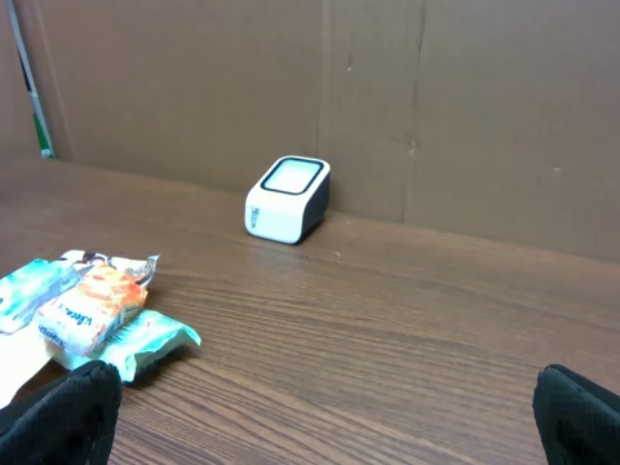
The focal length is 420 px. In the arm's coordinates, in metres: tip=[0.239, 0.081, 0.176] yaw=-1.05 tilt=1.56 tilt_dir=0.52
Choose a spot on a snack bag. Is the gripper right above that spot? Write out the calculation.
Snack bag: pixel (142, 341)
Going straight down, the gripper lands: below the image
Gap right in the image: about -0.150 m
Gap up in the image: about 0.190 m
Image right, in the arm's axes = (cos(yaw), sin(yaw)) = (cos(-1.05), sin(-1.05)) = (0.498, -0.867)
Image up, in the arm's axes = (-sin(yaw), cos(yaw)) = (0.867, 0.498)
Move = gap right * image right + gap up * image up = -0.150 * (0.498, -0.867) + 0.190 * (0.867, 0.498) = (0.090, 0.225) m
New position = tip + move = (0.239, 0.081) + (0.090, 0.225) = (0.329, 0.306) m
Length of the move = sqrt(0.090^2 + 0.225^2) = 0.242 m
Lined up (within 0.02 m)? 0.242 >= 0.02, so no
